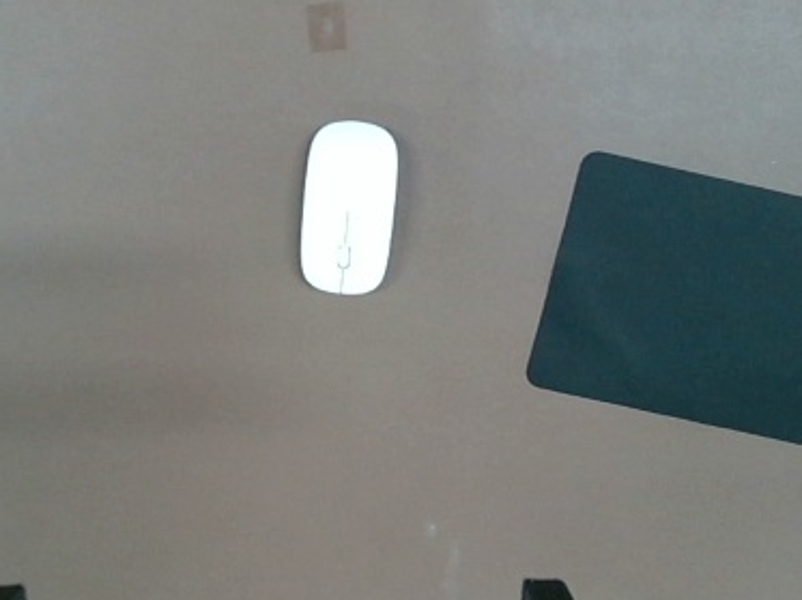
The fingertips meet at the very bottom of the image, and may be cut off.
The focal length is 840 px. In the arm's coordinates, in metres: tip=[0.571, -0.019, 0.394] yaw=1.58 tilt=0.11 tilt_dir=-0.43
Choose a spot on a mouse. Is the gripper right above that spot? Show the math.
Mouse: at (351, 164)
Going straight down, the gripper lands at: (343, 266)
Error right in the image ≈ 0.007 m
Error up in the image ≈ 0.065 m
Image right, in the arm's axes = (cos(yaw), sin(yaw)) = (cos(1.58), sin(1.58)) = (-0.009, 1.000)
Image up, in the arm's axes = (-sin(yaw), cos(yaw)) = (-1.000, -0.009)
Move = error right × image right + error up × image up = 0.007 × (-0.009, 1.000) + 0.065 × (-1.000, -0.009) = (-0.065, 0.006) m
Goal = tip + move = (0.571, -0.019) + (-0.065, 0.006) = (0.506, -0.013) m
Distance to move = √((-0.065)² + 0.006²) = 0.065 m
Lined up (within 0.02 m)? 0.065 ≥ 0.02, so no
